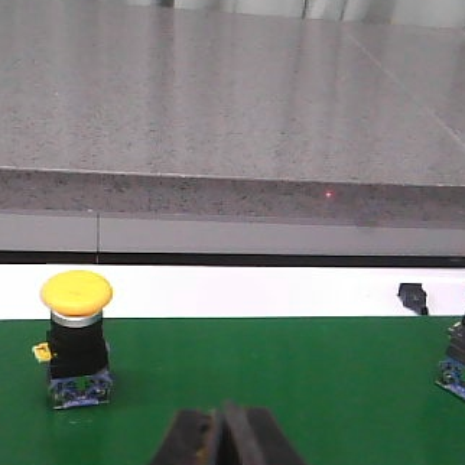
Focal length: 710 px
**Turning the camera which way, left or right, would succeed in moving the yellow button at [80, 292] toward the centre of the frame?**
left

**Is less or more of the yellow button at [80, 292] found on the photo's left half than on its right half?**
more

